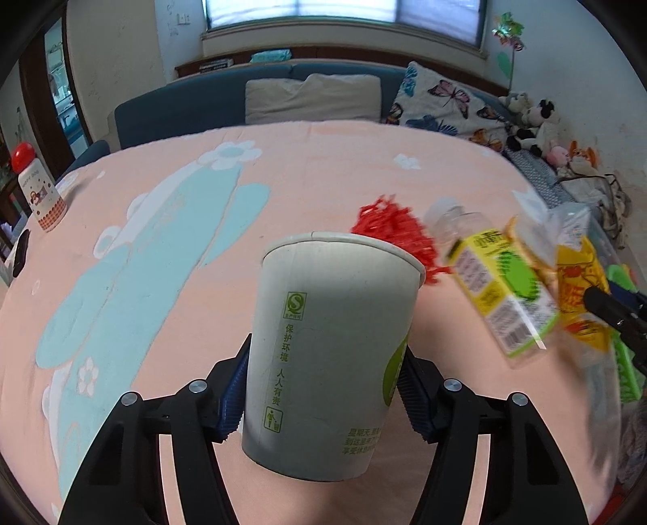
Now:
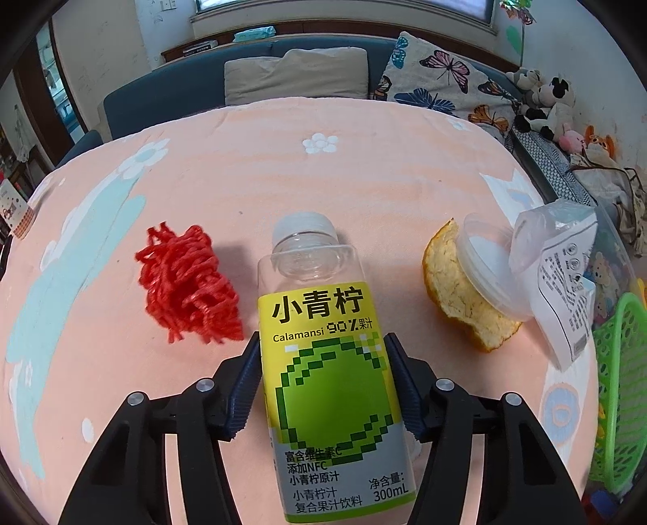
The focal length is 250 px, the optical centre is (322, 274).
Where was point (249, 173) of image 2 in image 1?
[370, 177]
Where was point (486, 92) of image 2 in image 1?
[483, 117]
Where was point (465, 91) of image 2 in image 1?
[466, 117]
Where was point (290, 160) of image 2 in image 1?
[395, 171]
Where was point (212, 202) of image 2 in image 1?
[353, 195]
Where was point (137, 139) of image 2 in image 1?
[209, 138]
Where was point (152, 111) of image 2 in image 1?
[168, 125]
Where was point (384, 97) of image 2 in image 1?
[397, 122]
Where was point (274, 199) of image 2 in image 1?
[403, 198]
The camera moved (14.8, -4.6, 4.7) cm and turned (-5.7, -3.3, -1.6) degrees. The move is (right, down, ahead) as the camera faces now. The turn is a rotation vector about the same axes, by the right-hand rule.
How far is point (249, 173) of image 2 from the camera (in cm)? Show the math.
Match in image 1: (370, 177)
Lens distortion: too large to triangulate
Depth by eye ≈ 21.8 cm
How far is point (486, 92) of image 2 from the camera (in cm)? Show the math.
Match in image 1: (483, 117)
Lens distortion: too large to triangulate
Depth by eye ≈ 61.9 cm
